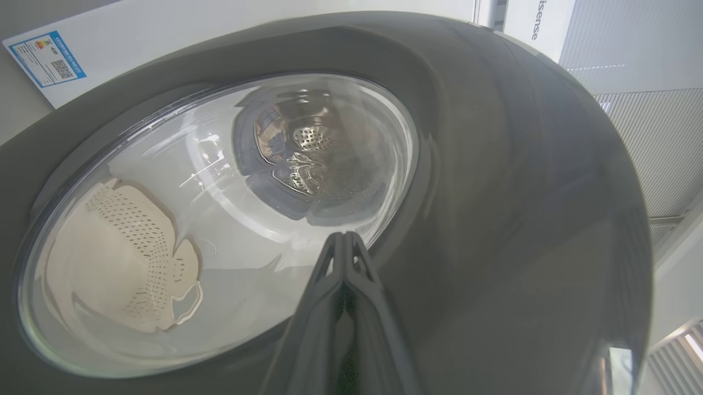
- Say how far point (208, 24) is from point (63, 93). Answer in m.
= 0.276
- Tell me if point (184, 22) is farther away than point (63, 93). (Y/N)
= N
- Depth to point (208, 24), please. Answer in m.
= 0.328
